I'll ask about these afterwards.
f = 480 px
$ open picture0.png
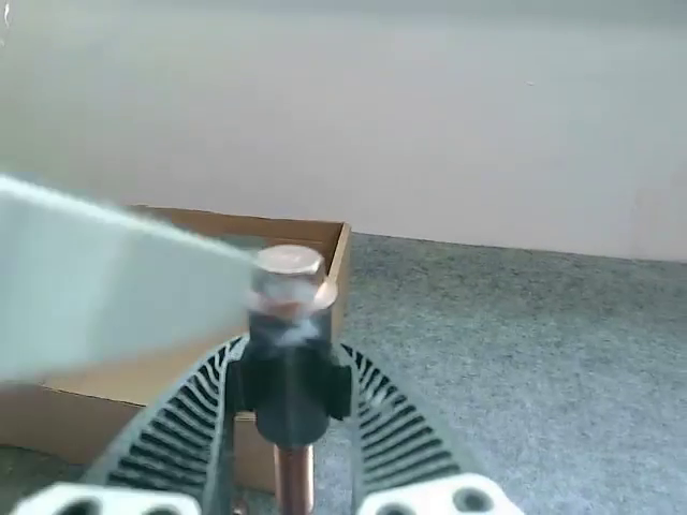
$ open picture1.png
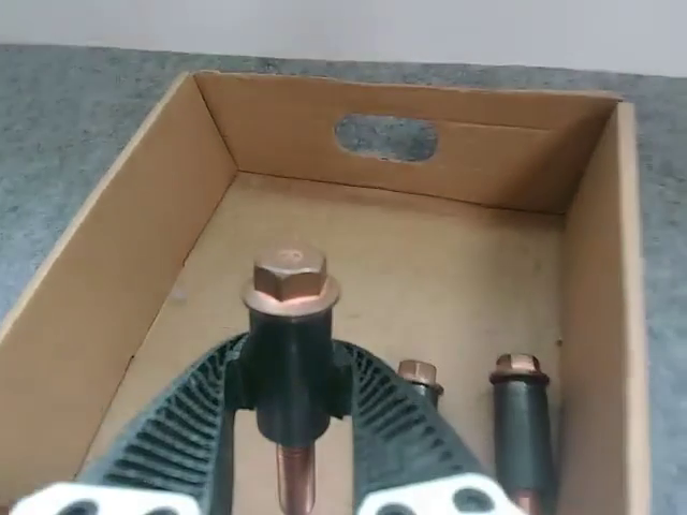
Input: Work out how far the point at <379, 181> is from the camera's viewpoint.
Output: 0.259 meters
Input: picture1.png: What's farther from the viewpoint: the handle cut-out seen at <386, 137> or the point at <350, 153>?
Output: the handle cut-out seen at <386, 137>
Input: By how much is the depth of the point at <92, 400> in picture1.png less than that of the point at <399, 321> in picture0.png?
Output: 0.165 meters
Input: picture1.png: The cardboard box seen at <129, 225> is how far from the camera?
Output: 0.213 meters
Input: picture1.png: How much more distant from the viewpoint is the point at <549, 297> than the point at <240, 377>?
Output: 0.104 meters
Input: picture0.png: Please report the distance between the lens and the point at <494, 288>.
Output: 0.408 meters
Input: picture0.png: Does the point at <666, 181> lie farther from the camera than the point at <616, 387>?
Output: yes
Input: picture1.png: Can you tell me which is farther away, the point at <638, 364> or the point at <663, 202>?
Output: the point at <663, 202>
